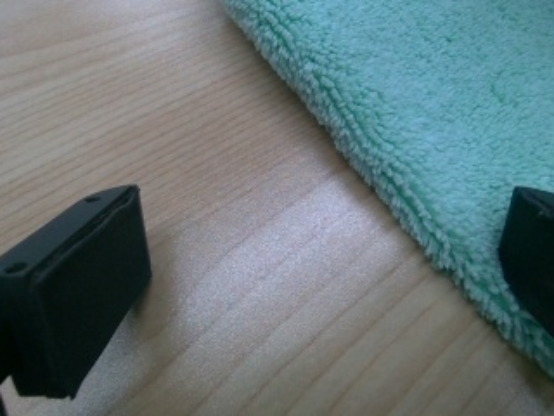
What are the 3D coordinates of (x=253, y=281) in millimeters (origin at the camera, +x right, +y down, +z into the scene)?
(-6, 19, 96)

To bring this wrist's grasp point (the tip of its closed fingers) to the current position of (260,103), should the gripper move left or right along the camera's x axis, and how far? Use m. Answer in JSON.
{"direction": "left", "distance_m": 0.022}

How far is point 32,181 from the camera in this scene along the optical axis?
11.0 centimetres

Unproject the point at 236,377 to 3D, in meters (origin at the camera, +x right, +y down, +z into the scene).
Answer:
(-0.009, 0.039, 0.088)

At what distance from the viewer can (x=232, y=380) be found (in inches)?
3.44

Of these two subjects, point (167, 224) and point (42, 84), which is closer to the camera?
point (167, 224)

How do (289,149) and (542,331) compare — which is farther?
(289,149)

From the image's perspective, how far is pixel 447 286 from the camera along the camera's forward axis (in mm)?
91

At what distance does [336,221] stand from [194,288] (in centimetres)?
4.1

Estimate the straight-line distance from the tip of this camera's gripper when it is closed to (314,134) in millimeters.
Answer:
24

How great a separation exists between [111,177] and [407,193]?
82mm

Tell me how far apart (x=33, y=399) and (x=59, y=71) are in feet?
0.321

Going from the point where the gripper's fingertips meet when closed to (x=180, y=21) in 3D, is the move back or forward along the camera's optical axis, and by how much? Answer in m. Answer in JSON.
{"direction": "forward", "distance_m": 0.023}

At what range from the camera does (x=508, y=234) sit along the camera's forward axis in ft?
0.272

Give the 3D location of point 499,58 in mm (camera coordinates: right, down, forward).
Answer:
(72, -49, 117)

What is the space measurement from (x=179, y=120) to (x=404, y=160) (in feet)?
0.223

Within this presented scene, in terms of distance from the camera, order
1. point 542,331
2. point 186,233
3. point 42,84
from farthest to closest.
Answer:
point 42,84 > point 186,233 > point 542,331

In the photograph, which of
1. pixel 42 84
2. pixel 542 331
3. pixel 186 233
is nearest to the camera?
pixel 542 331

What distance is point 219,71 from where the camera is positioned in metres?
0.124

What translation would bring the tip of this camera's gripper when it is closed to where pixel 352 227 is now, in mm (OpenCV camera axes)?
(4, 3, -9)

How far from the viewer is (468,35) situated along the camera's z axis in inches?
4.78

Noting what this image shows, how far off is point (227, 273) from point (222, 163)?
32mm

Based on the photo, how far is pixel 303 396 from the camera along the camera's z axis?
86 millimetres

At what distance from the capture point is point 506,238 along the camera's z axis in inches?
3.28

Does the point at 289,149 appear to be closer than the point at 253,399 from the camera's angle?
No

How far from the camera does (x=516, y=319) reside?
0.263 feet

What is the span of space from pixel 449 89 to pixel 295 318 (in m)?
0.079
